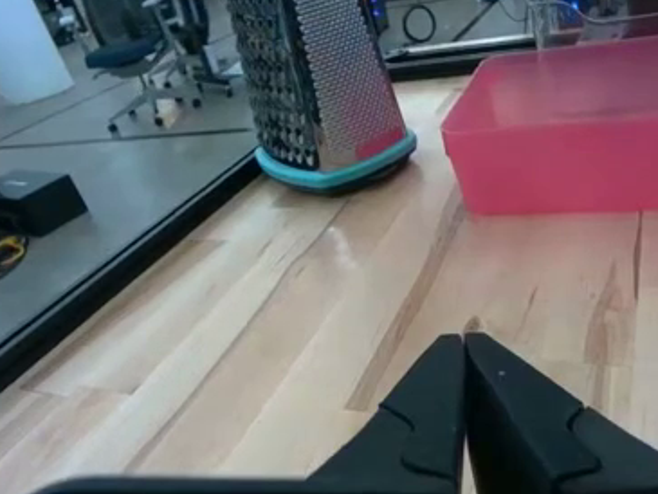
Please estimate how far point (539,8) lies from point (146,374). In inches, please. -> Best guess: 19.3 inches.
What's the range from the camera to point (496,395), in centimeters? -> Maybe 7.7 centimeters.
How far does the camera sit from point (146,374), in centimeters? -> The camera is 36.0 centimeters from point (146,374).
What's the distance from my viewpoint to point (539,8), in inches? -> 22.1 inches from the camera.
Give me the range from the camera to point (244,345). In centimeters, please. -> The depth is 35.7 centimeters.
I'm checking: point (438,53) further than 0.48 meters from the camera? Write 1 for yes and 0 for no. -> 1
